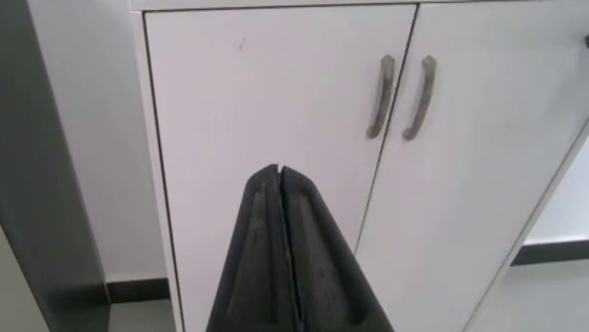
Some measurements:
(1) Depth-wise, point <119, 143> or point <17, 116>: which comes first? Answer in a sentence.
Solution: Point <17, 116> sits closer.
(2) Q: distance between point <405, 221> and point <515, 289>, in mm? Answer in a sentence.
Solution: I'd say 687 mm.
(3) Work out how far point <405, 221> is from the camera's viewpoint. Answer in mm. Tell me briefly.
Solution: Around 665 mm.
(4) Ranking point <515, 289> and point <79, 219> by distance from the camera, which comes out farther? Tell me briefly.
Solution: Probably point <515, 289>.
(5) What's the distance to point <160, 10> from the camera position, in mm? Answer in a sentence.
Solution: I'd estimate 418 mm.
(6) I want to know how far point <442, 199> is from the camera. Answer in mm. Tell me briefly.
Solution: Somewhere near 654 mm.
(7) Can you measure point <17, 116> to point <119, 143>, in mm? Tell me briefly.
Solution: About 236 mm.
